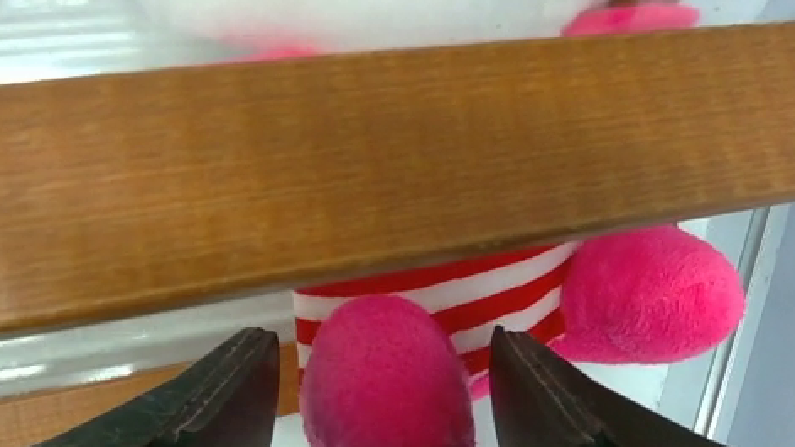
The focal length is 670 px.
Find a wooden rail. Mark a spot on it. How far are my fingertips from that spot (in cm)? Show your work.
Where the fingertips would meet: pixel (371, 334), depth ≈ 14.9 cm
Wooden rail: pixel (389, 169), depth ≈ 5.9 cm
Forward = object depth − fingertip depth = 5.9 − 14.9 = -9.0 cm
Right of the fingertips ≈ 0.3 cm
Down from the fingertips ≈ -2.6 cm
Total distance = √(forward² + right² + down²) = √((-9.0)² + 0.3² + (-2.6)²) = 9.4 cm
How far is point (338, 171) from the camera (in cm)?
5.8
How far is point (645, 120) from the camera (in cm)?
6.6
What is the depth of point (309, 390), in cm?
13.8
